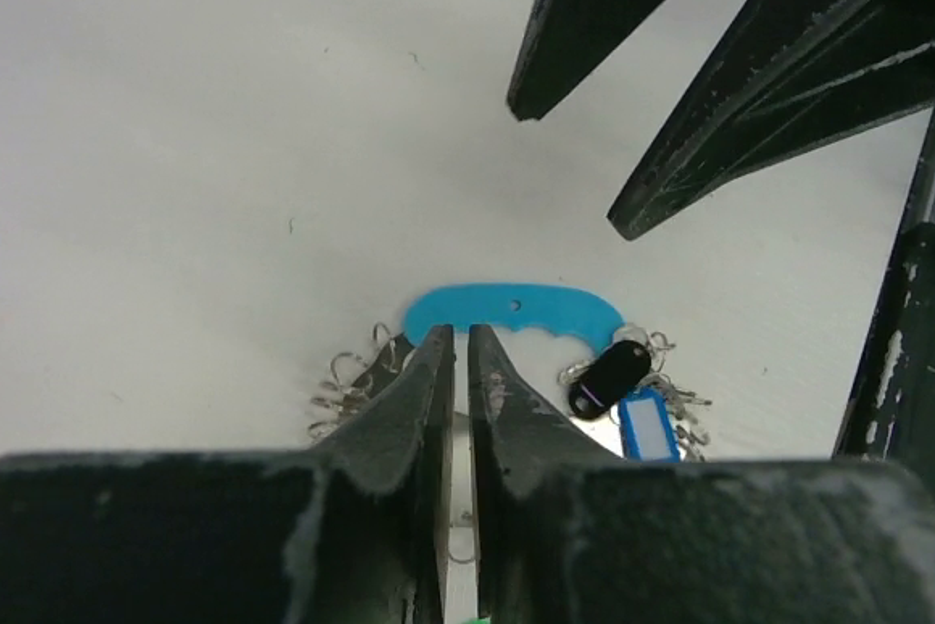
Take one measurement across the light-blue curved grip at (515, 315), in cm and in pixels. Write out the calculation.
True span ≈ 11.4 cm
Edge pixels: (409, 310), (623, 322)
Apparent span = √((623 − 409)² + (322 − 310)²) = 214 px
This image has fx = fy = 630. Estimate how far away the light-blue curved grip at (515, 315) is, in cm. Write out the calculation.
Depth = focal length × true span ÷ apparent span = 630 × 11.4 ÷ 214 = 33.6 cm
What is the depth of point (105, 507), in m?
0.03
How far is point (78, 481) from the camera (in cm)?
3.3
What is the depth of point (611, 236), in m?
0.36
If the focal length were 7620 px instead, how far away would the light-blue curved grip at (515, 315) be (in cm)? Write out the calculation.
Depth = focal length × true span ÷ apparent span = 7620 × 11.4 ÷ 214 = 405.9 cm
